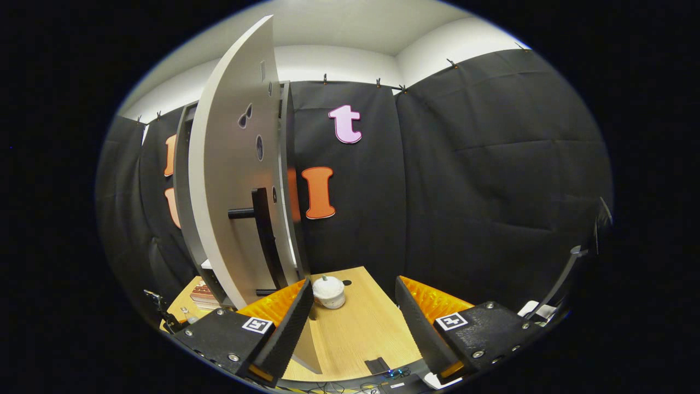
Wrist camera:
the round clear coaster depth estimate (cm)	no round clear coaster visible
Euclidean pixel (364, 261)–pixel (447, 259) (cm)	52.3
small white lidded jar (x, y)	(328, 292)
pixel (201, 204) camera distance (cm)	9.8
